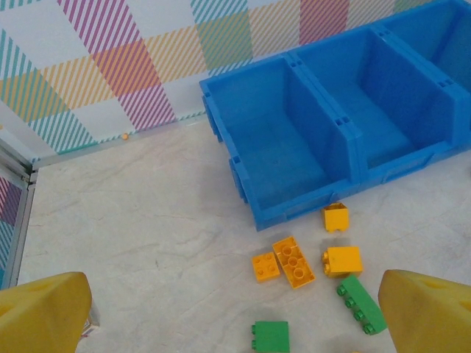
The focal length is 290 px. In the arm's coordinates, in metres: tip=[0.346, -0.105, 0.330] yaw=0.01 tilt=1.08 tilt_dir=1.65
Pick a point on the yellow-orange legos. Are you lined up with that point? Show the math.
Yellow-orange legos: pixel (294, 262)
Where the gripper would land if lowered straight down: below the image
Offset right in the image ≈ 0.044 m
Offset up in the image ≈ 0.108 m
Image right, in the arm's axes = (cos(yaw), sin(yaw)) = (cos(0.01), sin(0.01)) = (1.000, 0.010)
Image up, in the arm's axes = (-sin(yaw), cos(yaw)) = (-0.010, 1.000)
Move = offset right · image right + offset up · image up = 0.044 · (1.000, 0.010) + 0.108 · (-0.010, 1.000) = (0.043, 0.108) m
Target = tip + move = (0.346, -0.105) + (0.043, 0.108) = (0.389, 0.003) m
Length of the move = √(0.043² + 0.108²) = 0.116 m
Lined up (within 0.02 m)? 0.116 ≥ 0.02, so no
